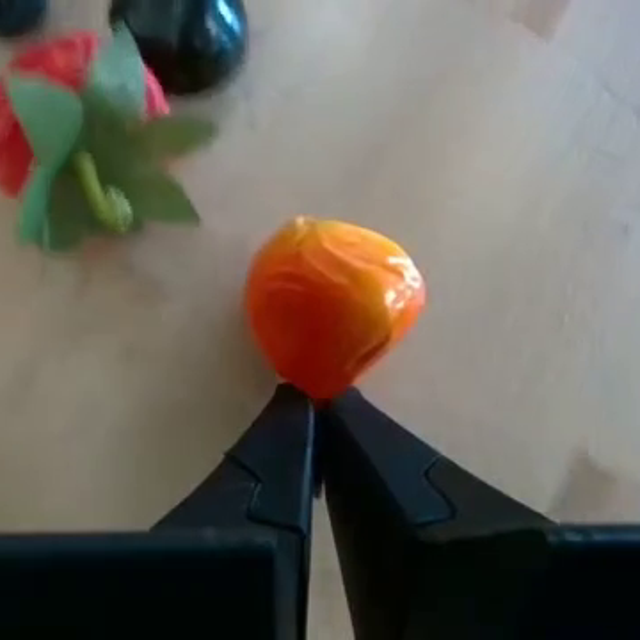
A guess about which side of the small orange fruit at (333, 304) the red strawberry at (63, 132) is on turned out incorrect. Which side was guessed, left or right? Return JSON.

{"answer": "right"}

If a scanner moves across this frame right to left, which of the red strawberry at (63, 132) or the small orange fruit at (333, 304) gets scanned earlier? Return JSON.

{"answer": "the small orange fruit"}

